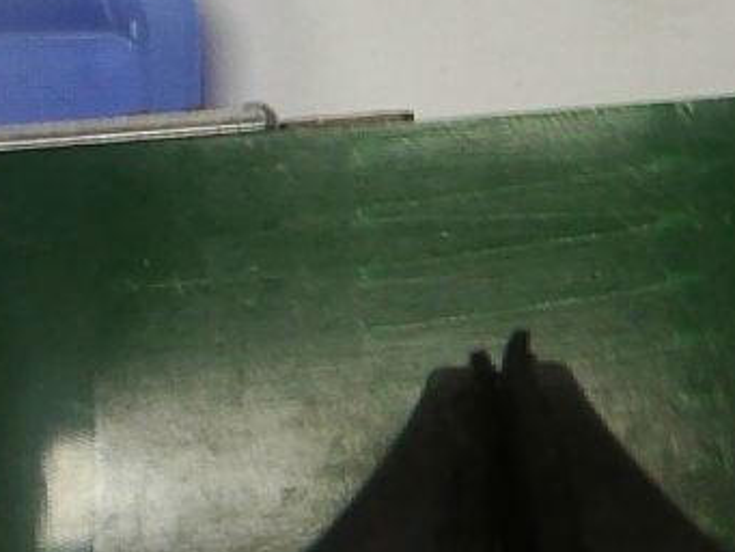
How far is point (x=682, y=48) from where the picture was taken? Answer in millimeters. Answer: 317 millimeters
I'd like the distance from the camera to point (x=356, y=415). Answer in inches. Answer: 9.2 inches
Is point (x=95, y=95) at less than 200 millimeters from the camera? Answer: no
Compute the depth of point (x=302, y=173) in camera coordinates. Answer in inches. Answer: 9.7 inches
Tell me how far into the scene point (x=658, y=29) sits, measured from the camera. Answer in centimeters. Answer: 31.9 centimeters
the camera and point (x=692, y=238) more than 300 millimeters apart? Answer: no
